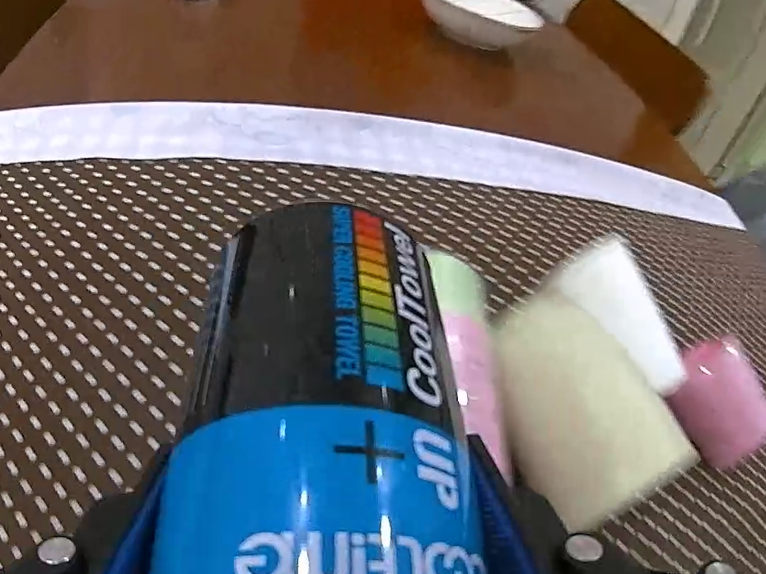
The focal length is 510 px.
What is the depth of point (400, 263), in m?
0.104
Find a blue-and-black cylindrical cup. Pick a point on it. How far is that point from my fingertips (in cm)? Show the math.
Where the fingertips would meet: pixel (315, 451), depth: about 13.1 cm
Blue-and-black cylindrical cup: pixel (319, 543), depth: about 6.5 cm
Ahead = object depth - fingertip depth = 6.5 - 13.1 = -6.6 cm
Right of the fingertips: about 0.1 cm
Down from the fingertips: about -0.4 cm
Straight-line distance = sqrt(ahead^2 + right^2 + down^2) = sqrt((-6.6)^2 + 0.1^2 + (-0.4)^2) = 6.6 cm
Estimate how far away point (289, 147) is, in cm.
35.7
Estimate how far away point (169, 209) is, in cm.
30.4
